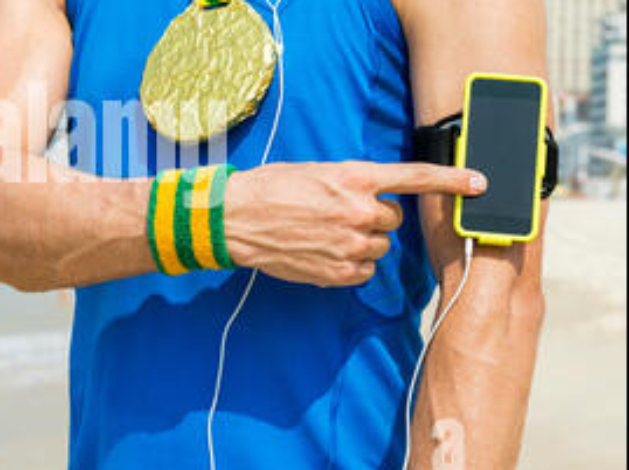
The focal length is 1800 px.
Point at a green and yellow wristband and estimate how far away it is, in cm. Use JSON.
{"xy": [188, 220], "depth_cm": 129.7}
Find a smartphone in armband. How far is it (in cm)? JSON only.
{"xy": [503, 157], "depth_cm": 126.5}
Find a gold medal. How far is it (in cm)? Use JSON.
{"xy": [220, 19], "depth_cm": 139.1}
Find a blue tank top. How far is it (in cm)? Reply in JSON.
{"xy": [281, 328], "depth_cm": 134.3}
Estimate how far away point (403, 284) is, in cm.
135.0
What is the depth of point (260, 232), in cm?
129.1
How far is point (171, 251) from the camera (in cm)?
131.2
